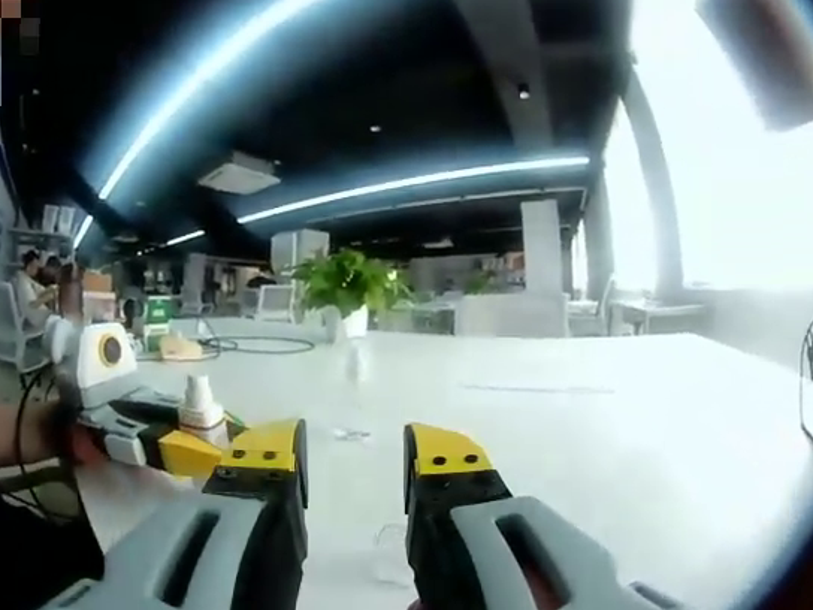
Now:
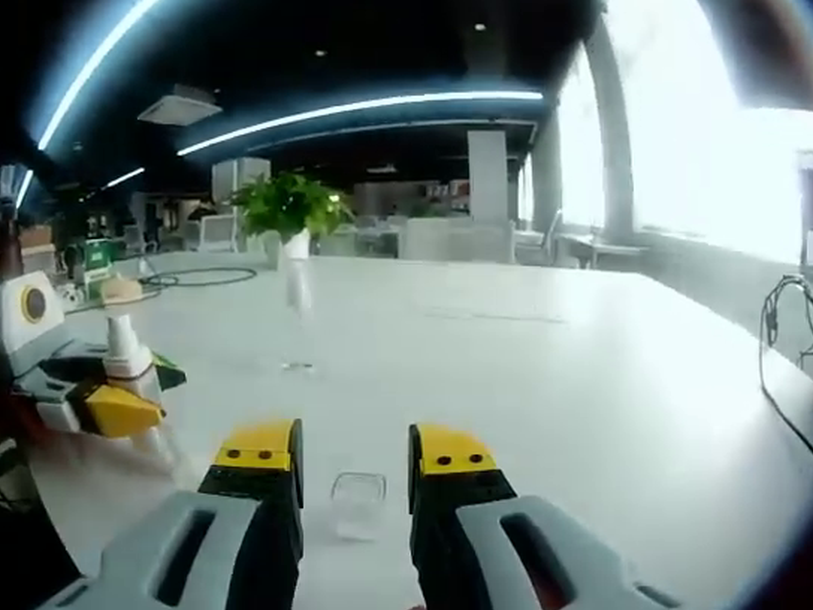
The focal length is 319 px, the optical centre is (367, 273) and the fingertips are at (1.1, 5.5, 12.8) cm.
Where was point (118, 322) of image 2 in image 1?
[198, 381]
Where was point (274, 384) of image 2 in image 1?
[331, 449]
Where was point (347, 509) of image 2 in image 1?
[388, 555]
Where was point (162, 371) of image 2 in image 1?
[231, 426]
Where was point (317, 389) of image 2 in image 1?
[371, 456]
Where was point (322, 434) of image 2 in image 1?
[371, 493]
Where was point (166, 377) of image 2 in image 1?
[233, 431]
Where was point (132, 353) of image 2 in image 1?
[205, 408]
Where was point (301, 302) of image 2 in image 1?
[358, 376]
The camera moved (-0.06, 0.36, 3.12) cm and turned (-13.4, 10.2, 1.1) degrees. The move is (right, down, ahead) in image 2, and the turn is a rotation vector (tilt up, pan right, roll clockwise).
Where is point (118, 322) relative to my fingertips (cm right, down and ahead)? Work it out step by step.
Match in image 1: (198, 381)
Lens distortion: too large to triangulate
Depth ≈ 13.8 cm
Right of the camera ≈ -14.1 cm
Down from the camera ≈ 2.8 cm
From the fingertips = (right, down, depth) − fingertips = (-14.1, 2.8, 13.8) − (1.1, 5.5, 12.8) = (-15.2, -2.7, 1.0) cm
Between the fingers? no
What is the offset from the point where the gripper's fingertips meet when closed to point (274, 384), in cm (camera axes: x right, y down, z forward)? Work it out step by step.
Match in image 1: (331, 449)
Lens distortion: too large to triangulate
Depth ≈ 30.4 cm
Right of the camera ≈ -9.7 cm
Down from the camera ≈ 11.5 cm
From the fingertips = (right, down, depth) − fingertips = (-9.7, 11.5, 30.4) − (1.1, 5.5, 12.8) = (-10.8, 6.0, 17.6) cm
Between the fingers? no
